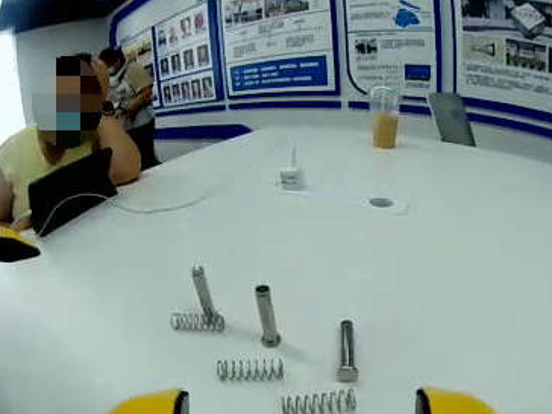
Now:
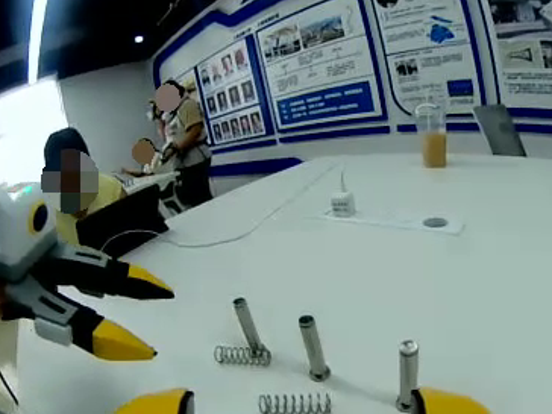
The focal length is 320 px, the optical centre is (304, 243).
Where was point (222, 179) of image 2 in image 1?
[167, 142]
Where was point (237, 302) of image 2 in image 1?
[195, 271]
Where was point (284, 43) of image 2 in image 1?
[246, 10]
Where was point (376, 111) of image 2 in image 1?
[330, 86]
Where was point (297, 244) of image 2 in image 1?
[247, 215]
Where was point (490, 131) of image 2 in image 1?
[442, 117]
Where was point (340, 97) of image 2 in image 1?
[295, 69]
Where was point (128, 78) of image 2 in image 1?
[84, 34]
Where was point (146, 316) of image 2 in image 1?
[100, 281]
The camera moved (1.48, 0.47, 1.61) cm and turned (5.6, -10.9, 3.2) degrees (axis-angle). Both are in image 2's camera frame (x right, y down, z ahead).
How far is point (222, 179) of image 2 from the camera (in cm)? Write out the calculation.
Same point in image 1: (167, 142)
Lens distortion: too large to triangulate
Estimated depth ≈ 401.1 cm
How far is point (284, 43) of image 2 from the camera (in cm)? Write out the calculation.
Same point in image 1: (246, 10)
Lens distortion: too large to triangulate
Estimated depth ≈ 244.1 cm
